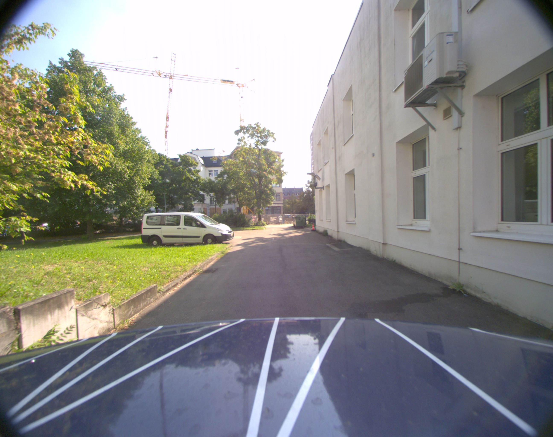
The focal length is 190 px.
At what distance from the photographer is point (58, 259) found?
6.00 meters

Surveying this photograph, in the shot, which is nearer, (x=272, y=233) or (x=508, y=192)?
(x=508, y=192)

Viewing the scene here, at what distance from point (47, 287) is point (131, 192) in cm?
1423

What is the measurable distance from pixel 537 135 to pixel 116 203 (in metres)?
19.7

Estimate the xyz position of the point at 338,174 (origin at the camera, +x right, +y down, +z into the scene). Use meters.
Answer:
(3.15, -2.40, 10.03)

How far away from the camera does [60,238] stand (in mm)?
19325

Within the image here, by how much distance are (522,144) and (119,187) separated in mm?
21826

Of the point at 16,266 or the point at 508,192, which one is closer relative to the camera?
the point at 508,192

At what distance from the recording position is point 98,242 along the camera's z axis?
552 inches

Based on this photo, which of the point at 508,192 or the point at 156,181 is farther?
the point at 156,181

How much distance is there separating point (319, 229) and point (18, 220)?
14.5 meters

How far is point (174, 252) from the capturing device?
8.50 meters

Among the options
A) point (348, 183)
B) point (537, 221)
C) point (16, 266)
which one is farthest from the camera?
point (348, 183)

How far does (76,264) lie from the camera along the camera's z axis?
5457 mm

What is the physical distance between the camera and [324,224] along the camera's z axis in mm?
13485

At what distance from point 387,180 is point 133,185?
17441 mm

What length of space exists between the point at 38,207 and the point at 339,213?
10.2 metres

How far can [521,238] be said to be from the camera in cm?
293

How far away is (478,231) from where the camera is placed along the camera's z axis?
3176 millimetres

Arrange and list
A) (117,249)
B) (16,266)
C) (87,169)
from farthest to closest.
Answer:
(117,249)
(16,266)
(87,169)

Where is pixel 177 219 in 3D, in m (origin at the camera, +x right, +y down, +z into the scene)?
(-6.11, -0.09, 11.89)

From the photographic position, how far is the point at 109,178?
1485 cm

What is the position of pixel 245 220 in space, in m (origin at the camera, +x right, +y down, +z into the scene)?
(-4.43, 0.01, 26.97)
